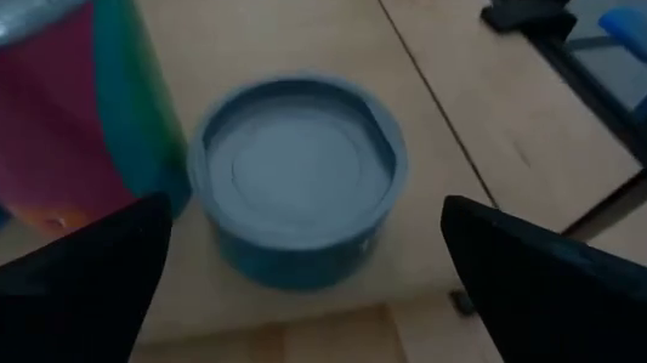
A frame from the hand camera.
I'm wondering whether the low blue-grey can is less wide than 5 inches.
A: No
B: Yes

B

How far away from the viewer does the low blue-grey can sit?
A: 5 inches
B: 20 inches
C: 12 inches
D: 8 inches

A

